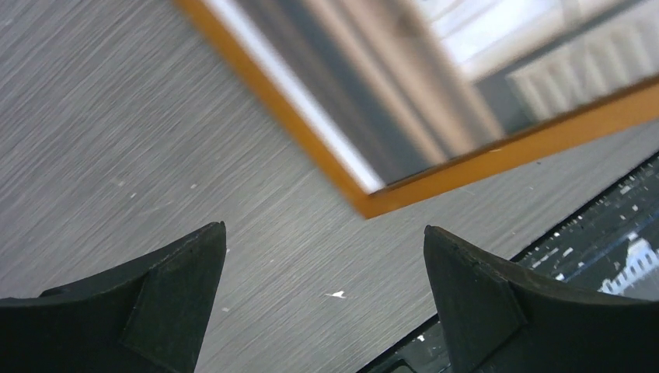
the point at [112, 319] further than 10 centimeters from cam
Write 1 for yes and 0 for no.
0

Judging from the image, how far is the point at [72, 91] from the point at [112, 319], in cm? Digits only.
29.2

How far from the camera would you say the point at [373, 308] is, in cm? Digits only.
37.9

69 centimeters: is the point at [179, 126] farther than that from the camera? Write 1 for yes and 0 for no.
0

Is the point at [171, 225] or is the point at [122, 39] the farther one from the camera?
point at [171, 225]

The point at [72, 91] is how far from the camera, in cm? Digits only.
28.1

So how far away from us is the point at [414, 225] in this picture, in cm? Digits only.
35.4

